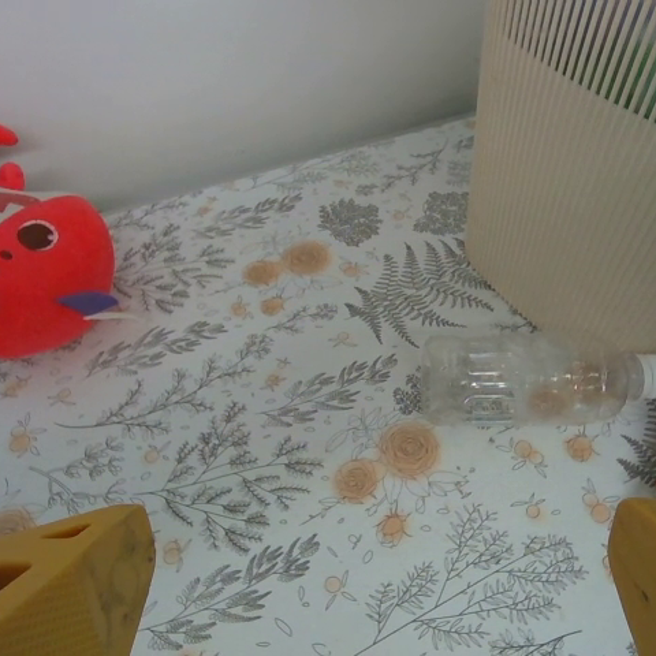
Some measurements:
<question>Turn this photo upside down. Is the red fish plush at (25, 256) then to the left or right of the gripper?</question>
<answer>right</answer>
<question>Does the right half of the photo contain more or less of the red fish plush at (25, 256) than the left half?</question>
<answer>less</answer>
